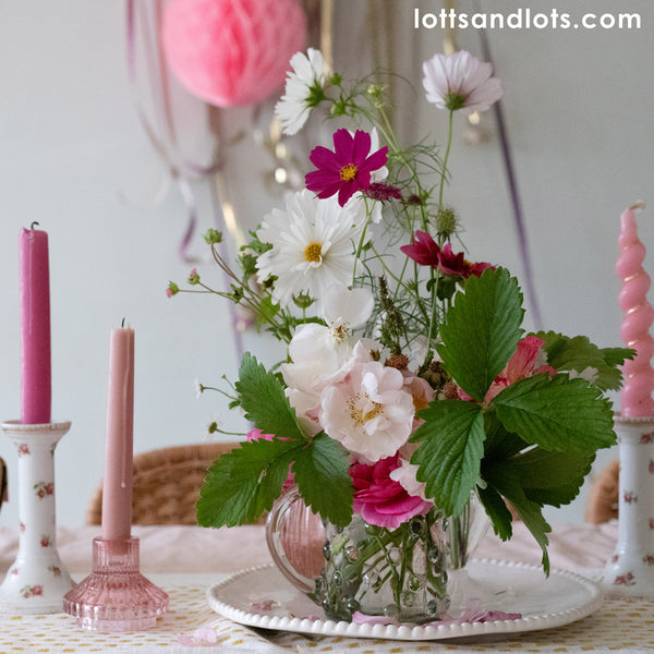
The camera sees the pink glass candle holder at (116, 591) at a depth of 93cm.
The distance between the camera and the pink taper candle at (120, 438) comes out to 92cm.
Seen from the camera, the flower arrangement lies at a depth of 87cm.
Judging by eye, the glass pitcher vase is 88cm from the camera.
